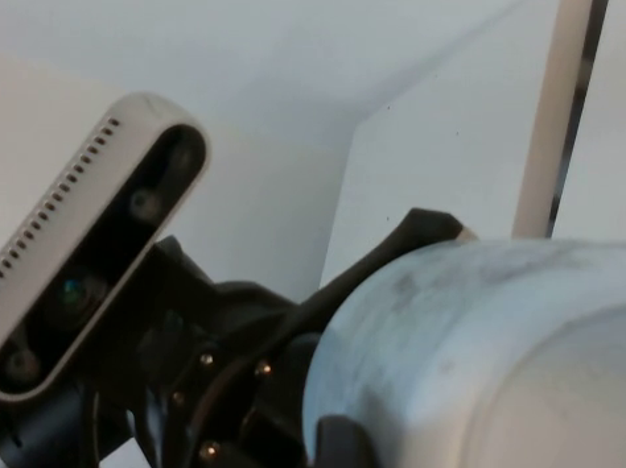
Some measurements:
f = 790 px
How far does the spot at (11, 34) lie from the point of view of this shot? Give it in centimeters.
Roughly 86.0 cm
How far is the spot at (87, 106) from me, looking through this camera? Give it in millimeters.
Roughly 927 mm
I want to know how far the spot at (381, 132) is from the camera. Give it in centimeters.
Roughly 85.3 cm
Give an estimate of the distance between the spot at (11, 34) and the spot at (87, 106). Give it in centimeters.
Roughly 11.4 cm
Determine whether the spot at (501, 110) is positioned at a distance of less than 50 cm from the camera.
No
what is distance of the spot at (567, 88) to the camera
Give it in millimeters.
Roughly 590 mm
